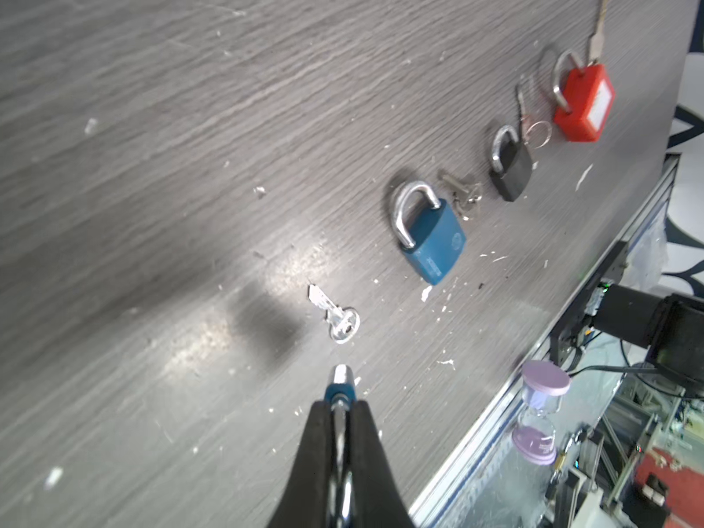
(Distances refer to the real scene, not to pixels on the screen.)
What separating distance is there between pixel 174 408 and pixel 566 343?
0.445m

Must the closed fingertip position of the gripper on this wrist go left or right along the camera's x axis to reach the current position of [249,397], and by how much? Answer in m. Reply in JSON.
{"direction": "left", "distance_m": 0.044}

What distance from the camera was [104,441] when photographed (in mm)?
108

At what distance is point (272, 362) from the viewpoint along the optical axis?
143 millimetres

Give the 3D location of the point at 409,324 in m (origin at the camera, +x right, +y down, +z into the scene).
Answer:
(0.038, 0.037, 0.202)

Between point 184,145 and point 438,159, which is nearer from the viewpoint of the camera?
point 184,145

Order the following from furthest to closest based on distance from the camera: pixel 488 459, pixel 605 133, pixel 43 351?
pixel 488 459, pixel 605 133, pixel 43 351

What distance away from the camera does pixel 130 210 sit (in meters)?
0.092

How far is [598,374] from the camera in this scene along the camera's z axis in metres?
0.595

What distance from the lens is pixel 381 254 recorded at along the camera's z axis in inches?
6.59

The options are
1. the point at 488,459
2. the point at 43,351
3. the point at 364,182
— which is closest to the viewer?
the point at 43,351

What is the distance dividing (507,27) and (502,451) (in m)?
0.417

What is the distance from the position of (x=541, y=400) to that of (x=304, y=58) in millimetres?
380

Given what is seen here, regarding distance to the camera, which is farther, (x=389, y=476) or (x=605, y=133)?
(x=605, y=133)

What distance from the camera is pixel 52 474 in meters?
0.101

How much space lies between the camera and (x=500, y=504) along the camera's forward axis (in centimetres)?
44.9

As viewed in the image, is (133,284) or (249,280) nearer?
(133,284)

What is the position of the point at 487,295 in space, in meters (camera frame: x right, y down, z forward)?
(0.114, 0.024, 0.257)

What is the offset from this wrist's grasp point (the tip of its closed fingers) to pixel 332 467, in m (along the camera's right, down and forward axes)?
(0.001, 0.000, -0.020)

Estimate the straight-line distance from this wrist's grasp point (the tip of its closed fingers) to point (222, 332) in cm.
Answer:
6.0

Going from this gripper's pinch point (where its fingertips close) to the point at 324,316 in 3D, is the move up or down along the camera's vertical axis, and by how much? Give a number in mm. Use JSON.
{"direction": "up", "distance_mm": 22}

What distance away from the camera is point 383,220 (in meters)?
0.160

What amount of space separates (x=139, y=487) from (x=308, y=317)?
0.310 ft

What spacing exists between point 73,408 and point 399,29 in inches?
7.53

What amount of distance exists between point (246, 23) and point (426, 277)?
144 mm

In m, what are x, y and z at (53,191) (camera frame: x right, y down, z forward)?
(-0.086, -0.020, 0.080)

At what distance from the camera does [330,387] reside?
0.107 metres
